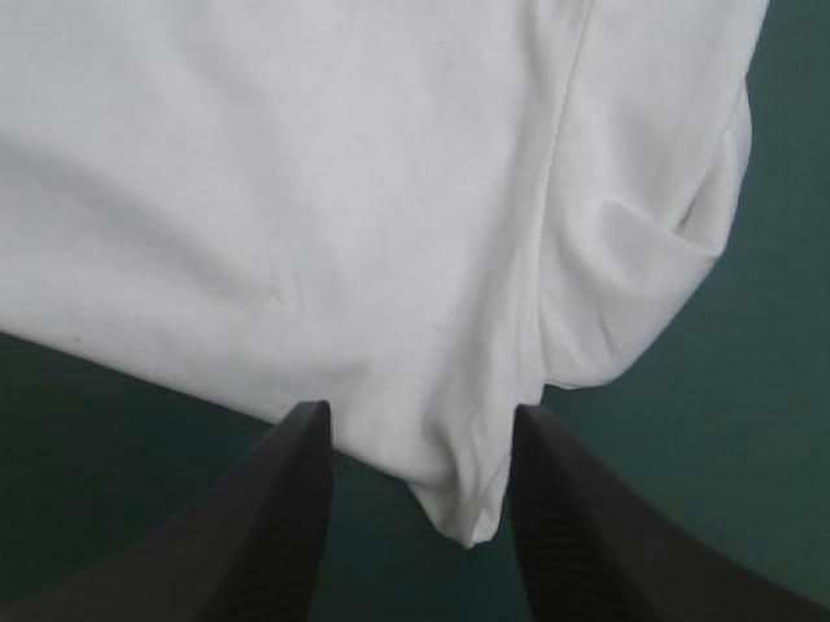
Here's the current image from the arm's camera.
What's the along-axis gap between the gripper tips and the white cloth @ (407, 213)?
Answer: Around 14.4 cm forward.
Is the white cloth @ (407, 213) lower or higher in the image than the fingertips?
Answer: The white cloth @ (407, 213) is higher in the image.
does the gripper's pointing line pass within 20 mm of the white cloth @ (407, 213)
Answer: yep
